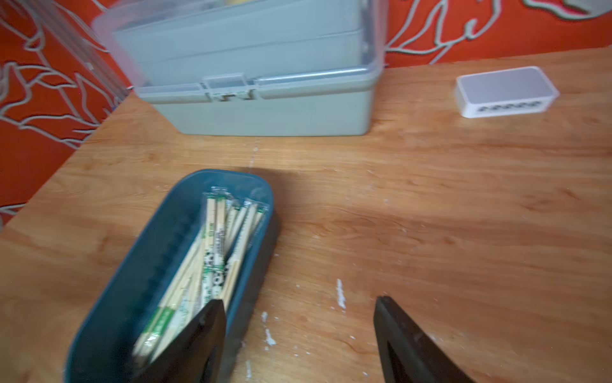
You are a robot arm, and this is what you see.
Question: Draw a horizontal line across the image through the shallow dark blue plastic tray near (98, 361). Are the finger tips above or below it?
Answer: Above

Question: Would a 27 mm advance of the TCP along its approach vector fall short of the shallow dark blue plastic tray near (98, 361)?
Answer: Yes

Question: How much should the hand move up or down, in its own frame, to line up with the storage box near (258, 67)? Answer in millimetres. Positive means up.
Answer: +94

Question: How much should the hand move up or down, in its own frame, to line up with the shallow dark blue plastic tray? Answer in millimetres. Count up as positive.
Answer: -172

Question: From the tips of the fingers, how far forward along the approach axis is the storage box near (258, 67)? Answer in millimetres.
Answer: 281

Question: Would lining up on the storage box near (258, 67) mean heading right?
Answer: No

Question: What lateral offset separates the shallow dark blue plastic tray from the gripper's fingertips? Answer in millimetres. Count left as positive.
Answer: +218

